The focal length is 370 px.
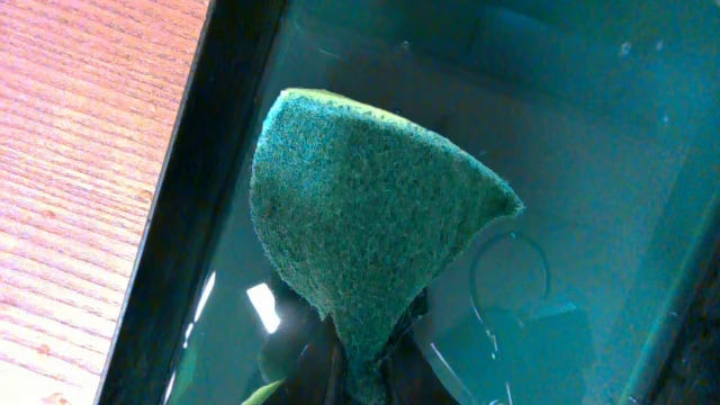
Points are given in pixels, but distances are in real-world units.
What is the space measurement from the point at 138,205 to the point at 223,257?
0.118 ft

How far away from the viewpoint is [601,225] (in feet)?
0.44

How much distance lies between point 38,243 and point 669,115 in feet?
0.77

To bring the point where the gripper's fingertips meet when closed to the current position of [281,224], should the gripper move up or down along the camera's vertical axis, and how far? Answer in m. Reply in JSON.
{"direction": "up", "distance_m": 0.029}

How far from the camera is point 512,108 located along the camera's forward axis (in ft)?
0.42

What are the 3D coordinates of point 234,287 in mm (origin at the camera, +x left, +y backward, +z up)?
(47, -133, -31)

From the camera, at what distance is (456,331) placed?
13.7 cm

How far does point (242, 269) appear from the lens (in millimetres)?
132

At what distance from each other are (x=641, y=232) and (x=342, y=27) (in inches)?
5.20

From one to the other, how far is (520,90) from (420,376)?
0.350ft

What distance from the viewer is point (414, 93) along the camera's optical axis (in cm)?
12.8

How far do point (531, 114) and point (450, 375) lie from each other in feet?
0.33

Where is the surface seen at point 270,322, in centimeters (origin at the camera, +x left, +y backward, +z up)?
(3.4, -13.4, -4.4)

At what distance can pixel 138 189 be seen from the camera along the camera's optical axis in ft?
0.43

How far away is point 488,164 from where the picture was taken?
13.1cm

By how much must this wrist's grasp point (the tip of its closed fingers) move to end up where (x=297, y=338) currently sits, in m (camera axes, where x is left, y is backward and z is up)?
(0.023, -0.039, -0.016)

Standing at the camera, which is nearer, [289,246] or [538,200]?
[289,246]

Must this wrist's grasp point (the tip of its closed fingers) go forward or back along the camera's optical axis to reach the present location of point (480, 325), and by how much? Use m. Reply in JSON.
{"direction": "forward", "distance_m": 0.042}

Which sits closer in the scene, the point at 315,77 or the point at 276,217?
the point at 276,217

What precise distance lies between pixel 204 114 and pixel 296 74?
0.114 feet

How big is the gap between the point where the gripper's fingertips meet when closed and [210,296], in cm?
6.7

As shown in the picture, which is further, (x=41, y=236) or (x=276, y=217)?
(x=41, y=236)

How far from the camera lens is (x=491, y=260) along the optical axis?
134 millimetres

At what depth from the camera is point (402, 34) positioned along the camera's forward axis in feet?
0.41

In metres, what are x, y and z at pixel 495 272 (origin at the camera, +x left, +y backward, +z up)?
(-0.049, -0.135, -0.026)
